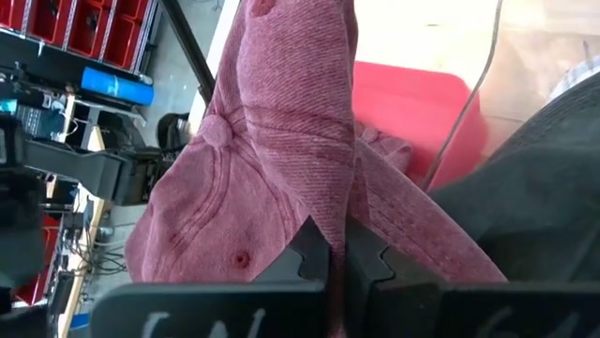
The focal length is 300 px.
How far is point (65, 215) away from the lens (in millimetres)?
1850

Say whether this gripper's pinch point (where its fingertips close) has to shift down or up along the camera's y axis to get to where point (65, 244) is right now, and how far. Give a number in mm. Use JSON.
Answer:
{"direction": "down", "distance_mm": 437}

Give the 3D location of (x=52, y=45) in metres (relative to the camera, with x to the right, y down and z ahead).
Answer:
(-3.104, -1.572, 3.733)

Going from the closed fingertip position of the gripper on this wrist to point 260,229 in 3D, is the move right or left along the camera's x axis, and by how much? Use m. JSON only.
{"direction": "left", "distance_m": 0.027}

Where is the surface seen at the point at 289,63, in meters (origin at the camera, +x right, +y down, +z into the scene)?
(-0.004, -0.031, 0.087)

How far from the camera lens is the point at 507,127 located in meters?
0.218

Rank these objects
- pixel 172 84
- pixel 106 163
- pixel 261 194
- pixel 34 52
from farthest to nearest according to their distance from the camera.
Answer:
1. pixel 34 52
2. pixel 172 84
3. pixel 106 163
4. pixel 261 194

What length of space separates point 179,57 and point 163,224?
3.650 m

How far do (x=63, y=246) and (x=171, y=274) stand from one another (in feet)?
7.778

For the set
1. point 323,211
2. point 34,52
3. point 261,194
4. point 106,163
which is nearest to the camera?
point 323,211

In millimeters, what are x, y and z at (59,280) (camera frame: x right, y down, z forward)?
(-1536, 683, 1897)

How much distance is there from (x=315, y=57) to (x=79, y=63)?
511.7cm

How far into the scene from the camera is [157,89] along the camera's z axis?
366.2 centimetres

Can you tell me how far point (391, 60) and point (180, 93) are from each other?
321.3 cm

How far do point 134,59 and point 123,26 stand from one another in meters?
0.447

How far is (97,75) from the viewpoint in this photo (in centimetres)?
361.0

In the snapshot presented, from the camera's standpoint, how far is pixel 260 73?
92mm

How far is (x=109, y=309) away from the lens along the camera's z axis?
34mm

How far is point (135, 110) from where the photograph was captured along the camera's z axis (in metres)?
3.830

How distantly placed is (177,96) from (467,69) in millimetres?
3347

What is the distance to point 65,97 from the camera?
3902mm

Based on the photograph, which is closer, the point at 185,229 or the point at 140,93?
the point at 185,229

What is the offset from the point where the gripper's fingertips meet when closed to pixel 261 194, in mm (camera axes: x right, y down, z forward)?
(-27, -10, 14)

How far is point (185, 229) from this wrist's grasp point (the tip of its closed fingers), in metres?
0.065

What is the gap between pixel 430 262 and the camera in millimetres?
107

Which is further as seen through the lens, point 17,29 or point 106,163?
point 17,29

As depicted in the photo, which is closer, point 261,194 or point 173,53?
point 261,194
